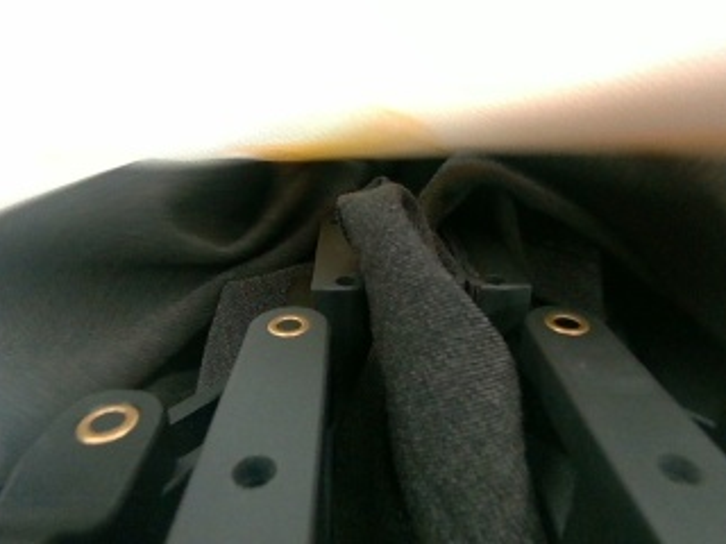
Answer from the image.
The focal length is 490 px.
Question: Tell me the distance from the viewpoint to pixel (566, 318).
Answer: 7.8 cm

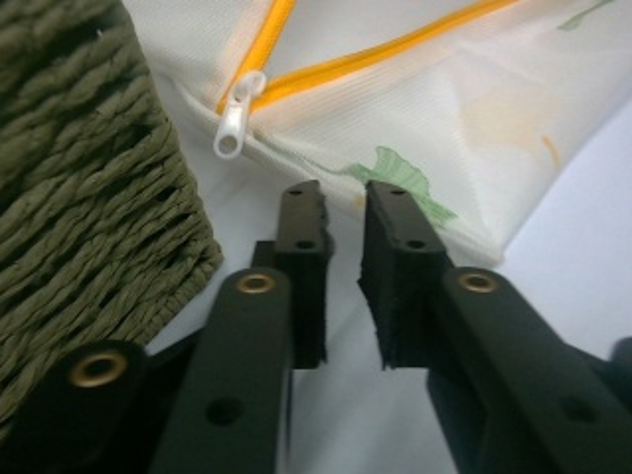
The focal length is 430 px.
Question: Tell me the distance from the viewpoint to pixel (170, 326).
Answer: 12.5 cm

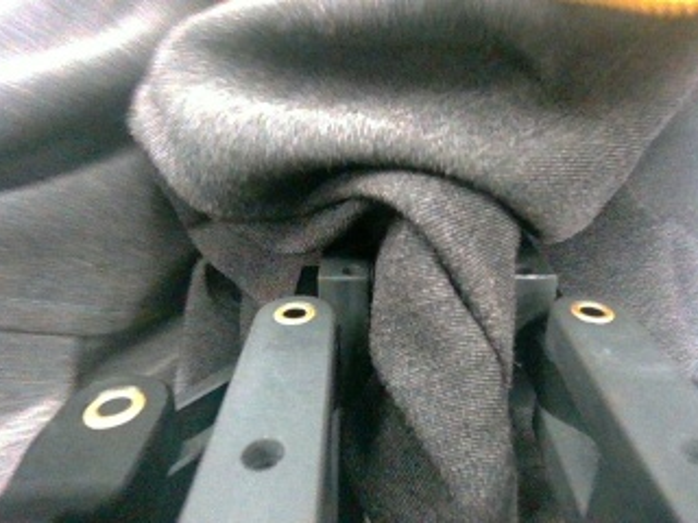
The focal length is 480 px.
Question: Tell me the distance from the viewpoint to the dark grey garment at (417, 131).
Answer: 8.7 cm

